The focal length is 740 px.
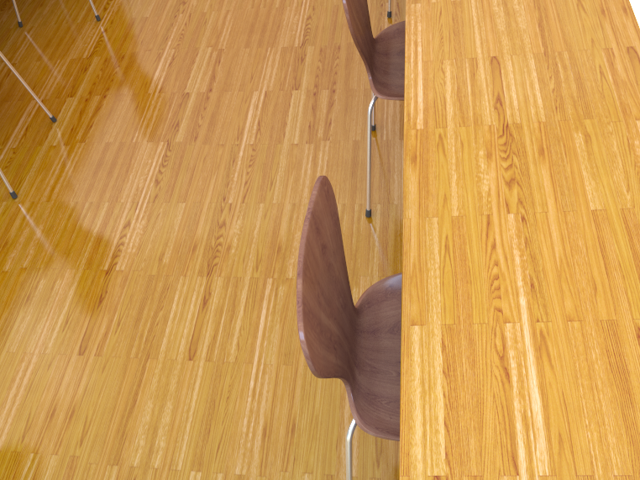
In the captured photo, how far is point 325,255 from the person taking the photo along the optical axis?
1.31m

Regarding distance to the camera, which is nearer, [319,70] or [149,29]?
[319,70]

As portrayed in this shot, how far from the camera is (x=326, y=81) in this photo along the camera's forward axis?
2733 mm

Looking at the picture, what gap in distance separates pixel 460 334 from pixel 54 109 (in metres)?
2.20

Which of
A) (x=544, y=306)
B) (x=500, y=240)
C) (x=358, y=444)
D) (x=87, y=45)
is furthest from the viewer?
(x=87, y=45)

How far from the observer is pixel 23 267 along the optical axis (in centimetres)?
229

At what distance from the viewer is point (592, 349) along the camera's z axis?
109cm

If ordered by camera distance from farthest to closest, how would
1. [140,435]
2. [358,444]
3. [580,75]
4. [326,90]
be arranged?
1. [326,90]
2. [140,435]
3. [358,444]
4. [580,75]

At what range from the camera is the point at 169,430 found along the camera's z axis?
5.95ft

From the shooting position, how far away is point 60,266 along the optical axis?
7.44 feet

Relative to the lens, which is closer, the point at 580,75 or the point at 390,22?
the point at 580,75

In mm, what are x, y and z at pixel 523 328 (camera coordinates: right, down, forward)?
(315, 136, 1136)

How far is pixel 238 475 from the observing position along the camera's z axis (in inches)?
67.0

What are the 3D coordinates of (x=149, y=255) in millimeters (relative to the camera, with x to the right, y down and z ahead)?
(-509, 46, 2246)

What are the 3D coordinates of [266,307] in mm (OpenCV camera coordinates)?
(-145, 184, 2036)

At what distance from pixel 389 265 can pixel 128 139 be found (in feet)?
3.72

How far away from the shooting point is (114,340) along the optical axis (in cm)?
204

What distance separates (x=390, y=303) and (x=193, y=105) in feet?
4.99

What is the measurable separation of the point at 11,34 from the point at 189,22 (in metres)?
0.81

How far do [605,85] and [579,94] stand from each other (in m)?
0.06

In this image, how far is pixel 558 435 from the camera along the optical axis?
1005mm

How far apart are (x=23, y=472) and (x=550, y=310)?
133cm

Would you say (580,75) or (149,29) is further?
(149,29)
